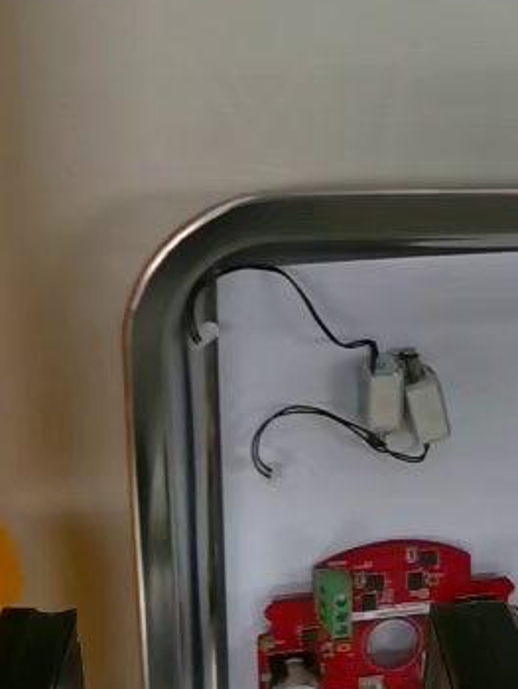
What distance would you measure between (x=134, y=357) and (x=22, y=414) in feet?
0.180

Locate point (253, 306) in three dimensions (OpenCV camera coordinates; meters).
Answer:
(-0.002, -0.011, 0.221)

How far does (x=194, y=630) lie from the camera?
257mm

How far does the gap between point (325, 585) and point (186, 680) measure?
0.172 ft

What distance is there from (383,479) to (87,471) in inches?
3.64

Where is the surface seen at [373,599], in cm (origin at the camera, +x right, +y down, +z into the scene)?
(3.8, 8.4, 26.5)

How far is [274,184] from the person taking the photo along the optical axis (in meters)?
0.211

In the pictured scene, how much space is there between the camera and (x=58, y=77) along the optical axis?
192mm

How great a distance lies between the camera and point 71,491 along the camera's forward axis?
0.792 ft

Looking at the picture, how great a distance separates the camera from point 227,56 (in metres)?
0.195

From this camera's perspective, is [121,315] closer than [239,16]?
No

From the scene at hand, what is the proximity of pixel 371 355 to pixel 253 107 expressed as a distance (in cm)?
8.1

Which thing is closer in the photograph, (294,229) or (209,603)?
(294,229)

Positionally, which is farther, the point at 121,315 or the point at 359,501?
the point at 359,501

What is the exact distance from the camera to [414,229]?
18.8 cm

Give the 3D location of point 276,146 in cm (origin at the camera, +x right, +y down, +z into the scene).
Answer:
(0.5, -5.4, 20.6)

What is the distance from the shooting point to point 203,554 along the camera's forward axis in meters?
0.250

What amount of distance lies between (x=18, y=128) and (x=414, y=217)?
104 millimetres

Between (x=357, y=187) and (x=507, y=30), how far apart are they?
5.8cm

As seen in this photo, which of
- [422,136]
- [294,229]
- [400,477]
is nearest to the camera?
[294,229]

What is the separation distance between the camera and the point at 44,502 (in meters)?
0.242

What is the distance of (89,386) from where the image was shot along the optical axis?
0.228 meters

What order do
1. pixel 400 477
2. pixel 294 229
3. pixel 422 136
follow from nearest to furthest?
pixel 294 229 → pixel 422 136 → pixel 400 477
